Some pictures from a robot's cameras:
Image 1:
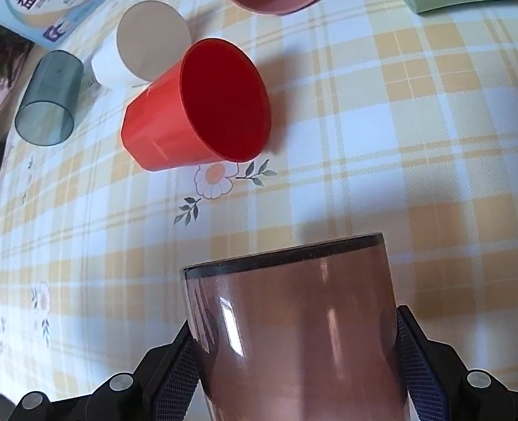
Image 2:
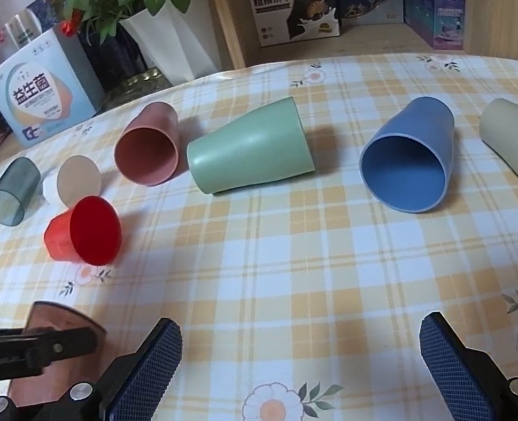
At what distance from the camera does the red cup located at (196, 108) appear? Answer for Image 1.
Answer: 143 mm.
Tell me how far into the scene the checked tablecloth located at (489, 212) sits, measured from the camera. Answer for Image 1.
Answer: 114 mm.
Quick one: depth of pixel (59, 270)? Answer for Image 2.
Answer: 307 mm.
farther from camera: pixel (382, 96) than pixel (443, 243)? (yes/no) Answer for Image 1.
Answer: Yes.
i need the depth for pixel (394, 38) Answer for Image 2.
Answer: 566 mm.
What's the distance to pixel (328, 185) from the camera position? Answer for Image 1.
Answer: 153 mm.
